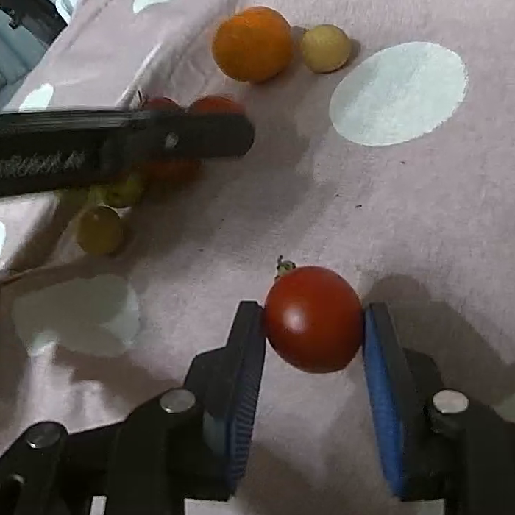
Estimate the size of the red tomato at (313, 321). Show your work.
Actual size ≈ 2.8 cm
Edges: (313, 266), (313, 372)
Apparent size = 372 - 266 = 106 px
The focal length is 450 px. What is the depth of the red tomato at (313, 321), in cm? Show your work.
Depth = focal length * actual size / apparent size = 450 * 2.8 / 106 = 11.9 cm
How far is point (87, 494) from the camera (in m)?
0.062
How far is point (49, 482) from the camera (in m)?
0.052
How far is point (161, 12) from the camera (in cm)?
37.7
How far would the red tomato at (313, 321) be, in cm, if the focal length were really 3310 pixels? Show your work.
Depth = focal length * actual size / apparent size = 3310 * 2.8 / 106 = 87.4 cm
